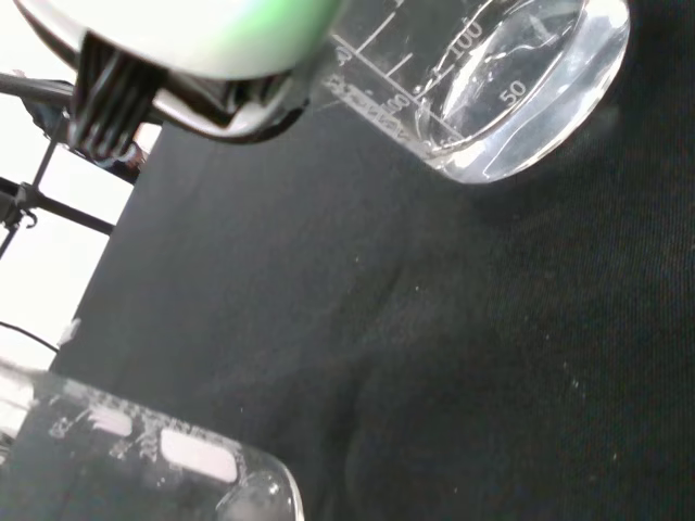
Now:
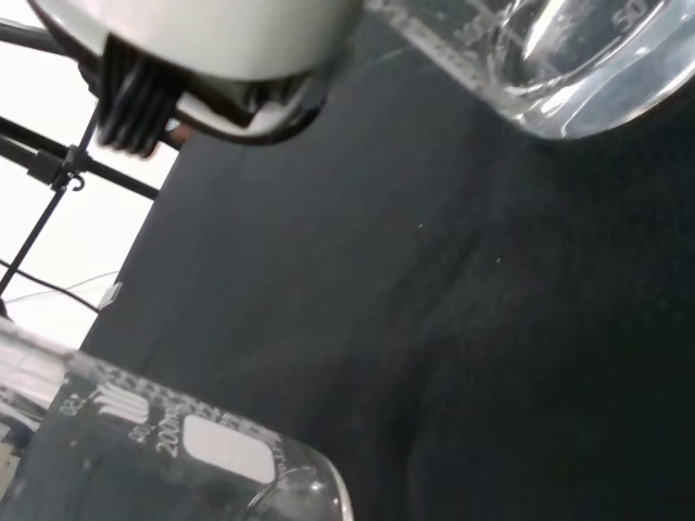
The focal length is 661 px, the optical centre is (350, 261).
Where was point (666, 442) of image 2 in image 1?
[530, 422]
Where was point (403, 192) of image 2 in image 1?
[341, 229]
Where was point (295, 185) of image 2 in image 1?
[247, 221]
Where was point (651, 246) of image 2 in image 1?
[523, 274]
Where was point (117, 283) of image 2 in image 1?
[76, 320]
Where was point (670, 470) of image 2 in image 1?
[533, 443]
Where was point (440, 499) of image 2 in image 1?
[373, 485]
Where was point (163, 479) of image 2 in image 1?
[145, 481]
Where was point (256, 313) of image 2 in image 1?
[215, 340]
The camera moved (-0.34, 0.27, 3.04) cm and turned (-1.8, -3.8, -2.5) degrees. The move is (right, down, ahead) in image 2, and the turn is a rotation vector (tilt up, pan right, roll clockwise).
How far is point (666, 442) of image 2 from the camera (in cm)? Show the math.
In image 1: (530, 422)
Lens distortion: small
With the camera's turn undone = (530, 422) rotated by (1.8, 3.8, 2.5) degrees = (570, 412)
Disparity in x = 570 − 666 = -96 px
Pixels from centre = 570 − 350 = 220 px
Depth = (focal length × move right − pixels from centre × move ahead) / disparity = (661 × (-0.34) − 220 × 3.04) / (-96) = (-224.74 − 668.8) / (-96) = -893.54 / (-96) = 9.3 cm
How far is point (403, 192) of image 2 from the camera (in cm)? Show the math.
In image 1: (341, 229)
Lens distortion: small
With the camera's turn undone = (341, 229) rotated by (1.8, 3.8, 2.5) degrees = (387, 209)
Disparity in y = 209 − 192 = 17 px
Pixels from centre = 209 − 261 = -52 px
Depth = (focal length × move down − pixels from centre × move ahead) / disparity = (661 × 0.27 − (-52) × 3.04) / 17 = (178.47 − (-158.08)) / 17 = 336.55 / 17 = 19.8 cm
